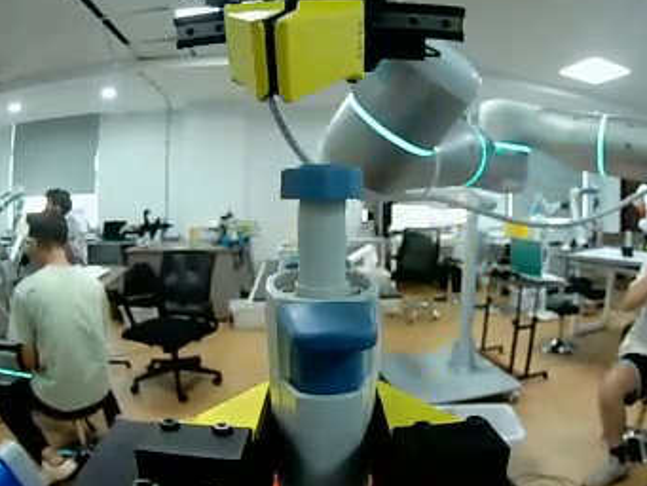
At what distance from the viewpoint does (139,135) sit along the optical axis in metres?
4.979

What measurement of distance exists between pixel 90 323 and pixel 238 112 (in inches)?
163.07

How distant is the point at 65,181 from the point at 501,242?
234.86 inches

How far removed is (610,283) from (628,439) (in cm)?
264.1

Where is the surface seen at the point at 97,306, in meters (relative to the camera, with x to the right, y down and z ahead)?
(-0.923, 0.265, 1.454)

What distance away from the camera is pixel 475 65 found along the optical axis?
373.3 cm

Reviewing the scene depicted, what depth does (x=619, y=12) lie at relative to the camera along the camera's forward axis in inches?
79.19

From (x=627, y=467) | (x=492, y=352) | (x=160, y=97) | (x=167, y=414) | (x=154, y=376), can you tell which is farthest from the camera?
(x=160, y=97)

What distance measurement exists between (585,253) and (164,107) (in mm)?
5272

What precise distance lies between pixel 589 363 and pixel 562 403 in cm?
80.8

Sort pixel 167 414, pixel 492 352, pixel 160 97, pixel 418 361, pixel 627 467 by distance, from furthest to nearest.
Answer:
pixel 160 97, pixel 492 352, pixel 418 361, pixel 167 414, pixel 627 467

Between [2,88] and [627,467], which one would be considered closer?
[627,467]

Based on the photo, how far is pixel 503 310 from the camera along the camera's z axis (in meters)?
4.165

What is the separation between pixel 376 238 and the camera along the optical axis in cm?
507.0

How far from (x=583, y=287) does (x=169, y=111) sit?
5.302 meters

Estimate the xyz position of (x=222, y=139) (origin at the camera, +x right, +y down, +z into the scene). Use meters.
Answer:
(-1.304, -1.341, 5.006)

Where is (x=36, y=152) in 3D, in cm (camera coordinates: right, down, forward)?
(-422.9, -131.6, 475.2)

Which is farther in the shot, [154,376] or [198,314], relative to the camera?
[198,314]

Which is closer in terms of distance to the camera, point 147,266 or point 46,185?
point 147,266

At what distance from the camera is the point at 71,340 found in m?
1.308

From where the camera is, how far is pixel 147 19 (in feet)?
8.358

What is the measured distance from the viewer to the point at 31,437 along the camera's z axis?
128.8 centimetres

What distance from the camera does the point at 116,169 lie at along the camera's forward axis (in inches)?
195.53
